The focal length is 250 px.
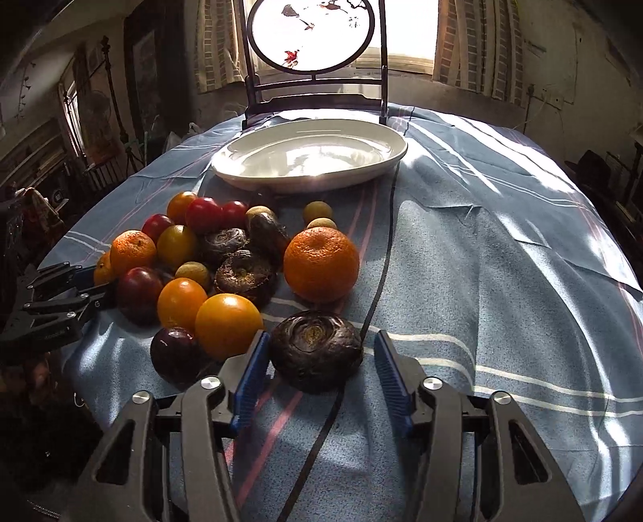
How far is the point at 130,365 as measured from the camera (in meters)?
0.106

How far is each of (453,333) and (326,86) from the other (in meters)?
1.362

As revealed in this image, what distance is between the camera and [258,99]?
21.56 inches

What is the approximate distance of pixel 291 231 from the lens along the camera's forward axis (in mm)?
209

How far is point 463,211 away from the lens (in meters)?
0.202

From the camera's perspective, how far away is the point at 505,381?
0.101m

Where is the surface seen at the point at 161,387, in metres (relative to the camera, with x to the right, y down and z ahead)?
(-0.088, 0.062, 0.103)

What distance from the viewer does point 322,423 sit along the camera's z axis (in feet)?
0.322

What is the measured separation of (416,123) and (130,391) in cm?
67.3

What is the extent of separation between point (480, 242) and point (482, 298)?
6.0cm

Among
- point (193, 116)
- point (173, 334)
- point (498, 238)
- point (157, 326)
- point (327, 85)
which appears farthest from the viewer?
point (193, 116)

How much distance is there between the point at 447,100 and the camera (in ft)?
2.755

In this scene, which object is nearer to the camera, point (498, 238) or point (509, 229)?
point (498, 238)

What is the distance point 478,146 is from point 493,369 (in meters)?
0.481

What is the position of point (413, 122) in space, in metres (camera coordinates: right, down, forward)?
(0.219, -0.369, 0.493)

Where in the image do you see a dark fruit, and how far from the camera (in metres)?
(316, 349), 0.108 metres

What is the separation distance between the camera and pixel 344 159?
301 millimetres

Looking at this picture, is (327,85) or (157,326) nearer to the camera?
(157,326)
